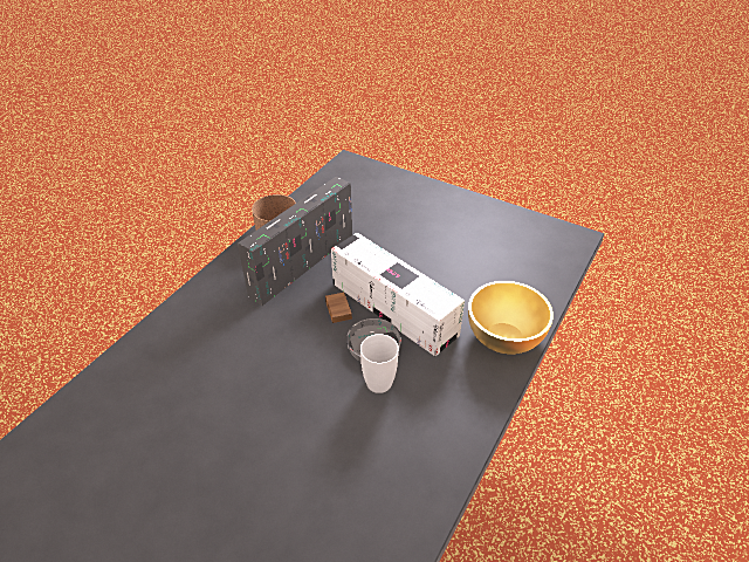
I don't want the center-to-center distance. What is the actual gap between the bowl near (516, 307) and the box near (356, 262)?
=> approximately 8 millimeters
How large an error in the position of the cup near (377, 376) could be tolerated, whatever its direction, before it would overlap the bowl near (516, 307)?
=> approximately 135 millimeters
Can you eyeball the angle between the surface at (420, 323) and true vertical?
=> approximately 0 degrees
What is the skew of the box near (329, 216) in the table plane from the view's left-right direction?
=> approximately 52 degrees
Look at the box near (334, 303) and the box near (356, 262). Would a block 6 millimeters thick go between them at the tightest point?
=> yes
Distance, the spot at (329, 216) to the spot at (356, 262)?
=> approximately 137 millimeters
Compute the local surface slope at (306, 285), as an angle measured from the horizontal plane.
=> approximately 0 degrees
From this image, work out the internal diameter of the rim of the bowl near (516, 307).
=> approximately 125 millimeters
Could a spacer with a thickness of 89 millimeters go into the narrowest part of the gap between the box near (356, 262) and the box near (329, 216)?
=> no
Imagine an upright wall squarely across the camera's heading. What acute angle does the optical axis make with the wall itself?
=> approximately 47 degrees
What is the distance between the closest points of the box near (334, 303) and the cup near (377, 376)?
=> approximately 118 millimeters
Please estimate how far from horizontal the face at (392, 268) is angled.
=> approximately 0 degrees
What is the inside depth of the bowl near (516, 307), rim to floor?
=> approximately 64 millimeters
